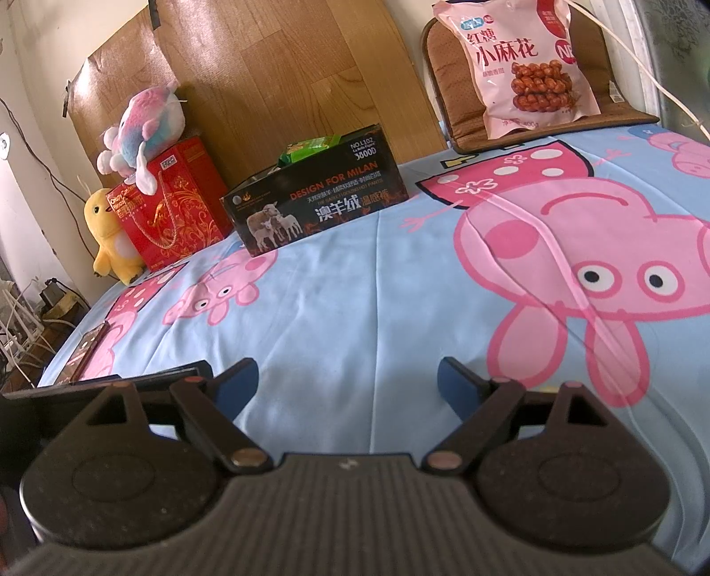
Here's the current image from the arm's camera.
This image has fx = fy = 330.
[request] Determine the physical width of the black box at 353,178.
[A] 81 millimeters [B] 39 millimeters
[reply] [A] 81 millimeters
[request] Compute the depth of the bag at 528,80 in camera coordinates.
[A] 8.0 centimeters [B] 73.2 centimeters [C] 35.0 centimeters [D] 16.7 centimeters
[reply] [C] 35.0 centimeters
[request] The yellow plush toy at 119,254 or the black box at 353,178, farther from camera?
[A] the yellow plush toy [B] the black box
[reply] [A] the yellow plush toy
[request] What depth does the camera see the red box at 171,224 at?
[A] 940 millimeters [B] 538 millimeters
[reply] [B] 538 millimeters
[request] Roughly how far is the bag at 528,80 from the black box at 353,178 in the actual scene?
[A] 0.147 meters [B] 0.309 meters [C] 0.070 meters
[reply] [B] 0.309 meters
